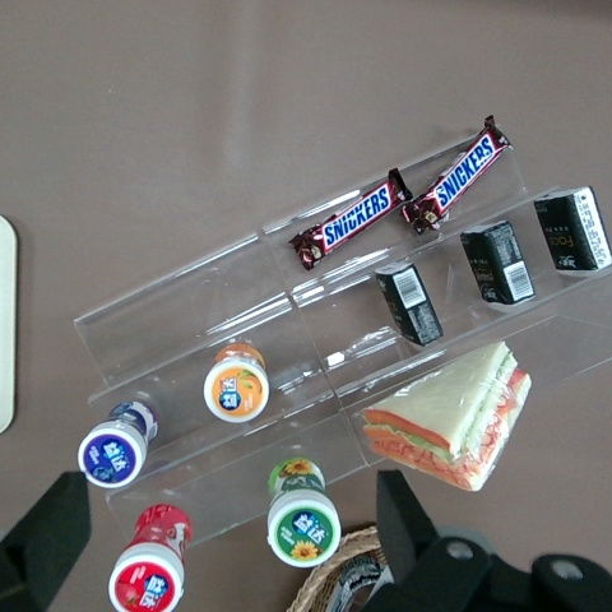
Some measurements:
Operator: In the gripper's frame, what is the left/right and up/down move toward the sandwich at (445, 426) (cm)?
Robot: 13.5 cm right, 5.7 cm down
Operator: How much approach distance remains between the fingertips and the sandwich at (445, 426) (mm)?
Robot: around 190 mm
